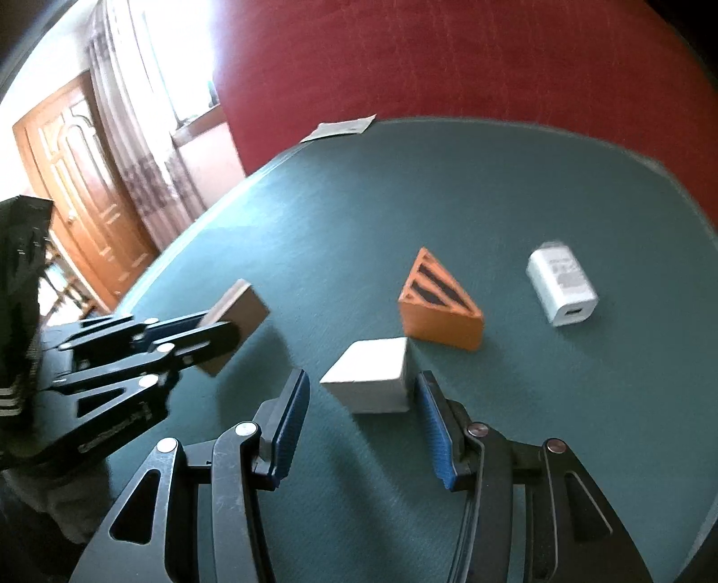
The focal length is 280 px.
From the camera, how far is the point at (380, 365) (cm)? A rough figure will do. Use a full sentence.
In this image, the depth of the point at (380, 365) is roughly 11 cm.

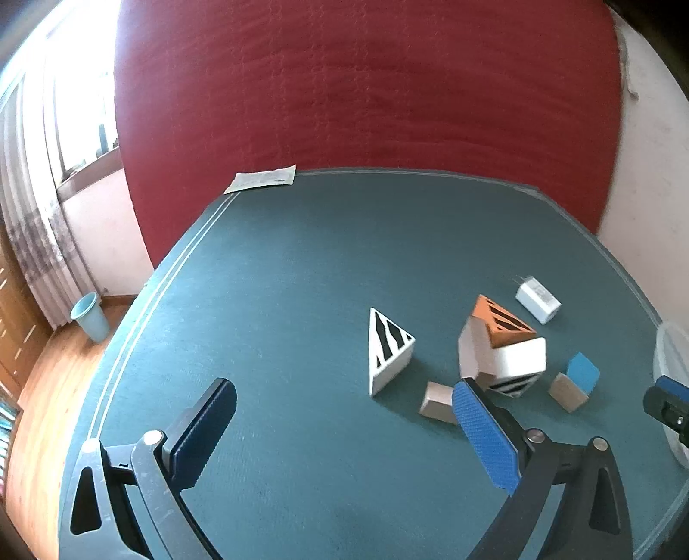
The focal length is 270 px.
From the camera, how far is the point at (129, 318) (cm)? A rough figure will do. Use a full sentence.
In this image, the depth of the point at (129, 318) is roughly 23 cm.

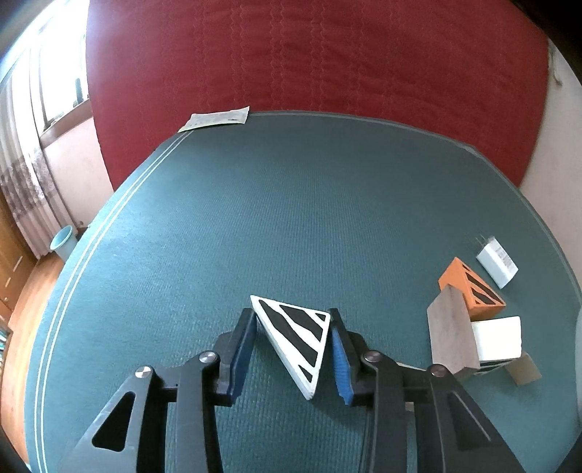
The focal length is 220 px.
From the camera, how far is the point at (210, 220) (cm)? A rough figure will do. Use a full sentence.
In this image, the depth of the point at (210, 220) is roughly 19 cm.

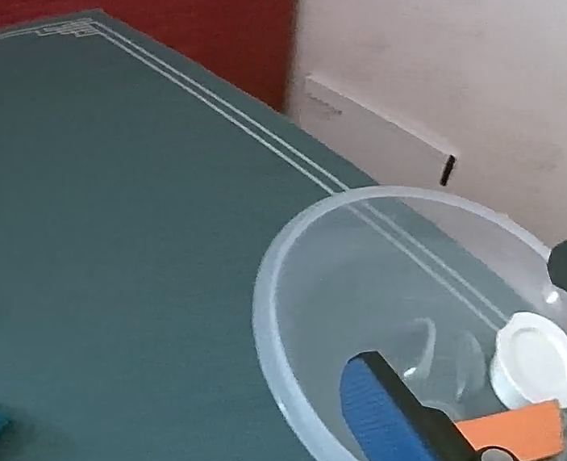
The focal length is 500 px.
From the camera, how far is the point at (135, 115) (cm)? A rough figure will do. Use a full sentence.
In this image, the depth of the point at (135, 115) is roughly 45 cm.

